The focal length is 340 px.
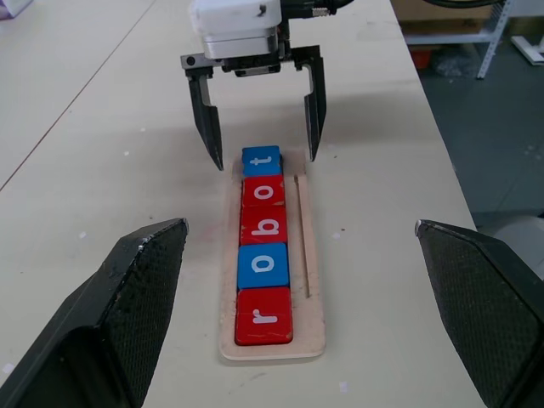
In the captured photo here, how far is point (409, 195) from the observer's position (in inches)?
9.77

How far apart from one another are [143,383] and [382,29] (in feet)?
1.608

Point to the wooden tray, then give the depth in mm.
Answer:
[310,256], 214 mm

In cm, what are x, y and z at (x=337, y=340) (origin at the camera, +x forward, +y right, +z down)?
(18.4, 3.6, 7.4)

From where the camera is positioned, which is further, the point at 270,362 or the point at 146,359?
the point at 270,362

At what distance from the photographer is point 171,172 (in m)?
0.280

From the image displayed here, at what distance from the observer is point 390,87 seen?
0.342 m

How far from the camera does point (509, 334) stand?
0.063 meters

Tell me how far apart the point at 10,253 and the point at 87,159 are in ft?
0.335

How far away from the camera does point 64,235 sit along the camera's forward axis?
24.4cm

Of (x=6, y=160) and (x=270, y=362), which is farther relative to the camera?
(x=6, y=160)

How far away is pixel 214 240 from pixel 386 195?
13.0 cm

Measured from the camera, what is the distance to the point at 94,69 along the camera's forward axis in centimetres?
40.1

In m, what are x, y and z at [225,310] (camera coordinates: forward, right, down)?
(0.195, -0.027, 0.061)

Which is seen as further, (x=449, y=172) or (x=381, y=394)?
(x=449, y=172)

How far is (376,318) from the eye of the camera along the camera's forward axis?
19.0 cm

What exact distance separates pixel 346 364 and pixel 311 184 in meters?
0.134

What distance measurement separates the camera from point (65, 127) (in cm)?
32.9
